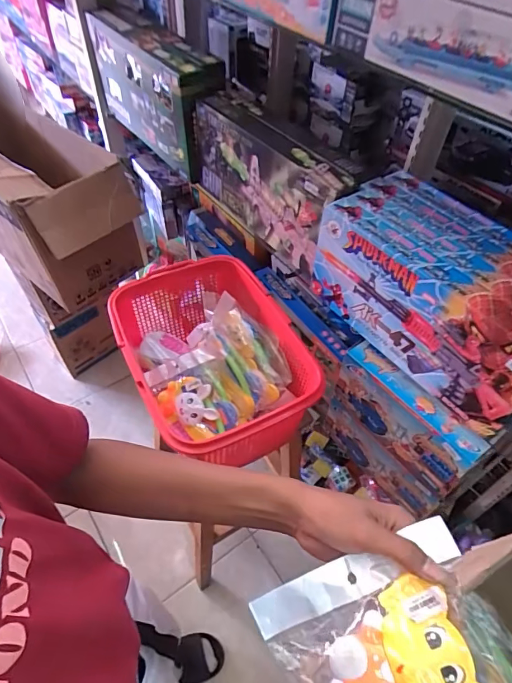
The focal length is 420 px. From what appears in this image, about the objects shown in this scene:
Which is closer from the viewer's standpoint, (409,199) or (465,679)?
(465,679)

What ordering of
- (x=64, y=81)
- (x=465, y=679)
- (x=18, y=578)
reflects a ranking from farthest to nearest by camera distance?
1. (x=64, y=81)
2. (x=465, y=679)
3. (x=18, y=578)

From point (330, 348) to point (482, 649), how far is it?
0.687 meters

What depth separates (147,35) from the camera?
3.342 ft

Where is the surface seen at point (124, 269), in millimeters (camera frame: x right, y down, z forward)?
(-389, -211, 1245)

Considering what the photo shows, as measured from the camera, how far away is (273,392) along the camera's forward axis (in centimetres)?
79.6

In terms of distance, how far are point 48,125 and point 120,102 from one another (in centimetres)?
21.5

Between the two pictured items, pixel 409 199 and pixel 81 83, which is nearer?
pixel 409 199

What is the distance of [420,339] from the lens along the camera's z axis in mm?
661

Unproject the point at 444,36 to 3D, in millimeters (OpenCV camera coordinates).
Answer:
(201, -325, 450)

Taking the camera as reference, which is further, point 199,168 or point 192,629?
point 192,629

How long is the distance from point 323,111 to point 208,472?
967 mm

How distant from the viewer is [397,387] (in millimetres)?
734

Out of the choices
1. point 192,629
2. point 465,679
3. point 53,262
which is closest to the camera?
point 465,679

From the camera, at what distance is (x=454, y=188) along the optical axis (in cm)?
88.3

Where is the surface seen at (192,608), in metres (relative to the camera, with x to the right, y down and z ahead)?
(-0.181, 0.755, 1.198)

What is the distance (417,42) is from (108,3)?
1070 millimetres

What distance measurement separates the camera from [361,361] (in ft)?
2.528

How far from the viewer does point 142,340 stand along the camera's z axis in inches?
35.00

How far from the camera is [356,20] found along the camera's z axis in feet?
1.736

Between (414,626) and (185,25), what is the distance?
1.708 m

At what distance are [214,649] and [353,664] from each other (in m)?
1.055

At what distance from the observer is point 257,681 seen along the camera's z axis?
3.667ft
